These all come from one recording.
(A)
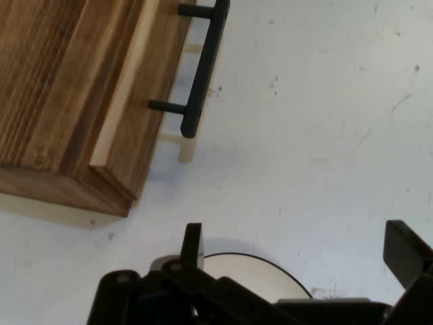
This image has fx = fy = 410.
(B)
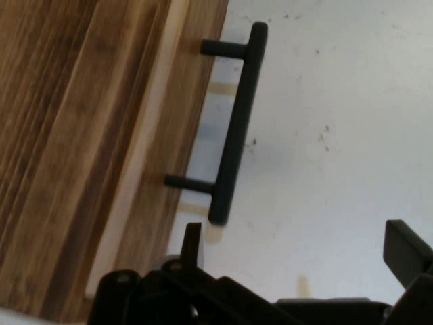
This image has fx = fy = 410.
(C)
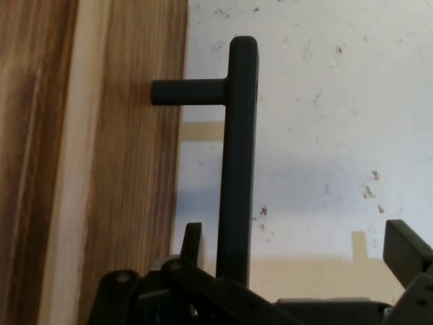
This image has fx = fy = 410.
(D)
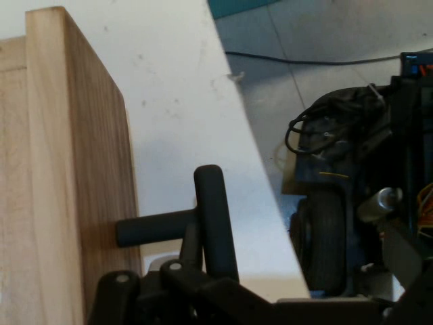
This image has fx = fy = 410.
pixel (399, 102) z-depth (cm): 54.7
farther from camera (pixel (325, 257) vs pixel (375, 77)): pixel (375, 77)
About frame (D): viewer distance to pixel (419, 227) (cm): 51.5
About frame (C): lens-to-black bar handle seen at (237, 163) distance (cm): 20.2
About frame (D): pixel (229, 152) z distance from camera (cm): 27.8
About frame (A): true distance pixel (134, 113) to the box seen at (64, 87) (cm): 6.9
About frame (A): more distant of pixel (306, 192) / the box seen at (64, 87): pixel (306, 192)
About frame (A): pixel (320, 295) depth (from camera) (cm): 40.7
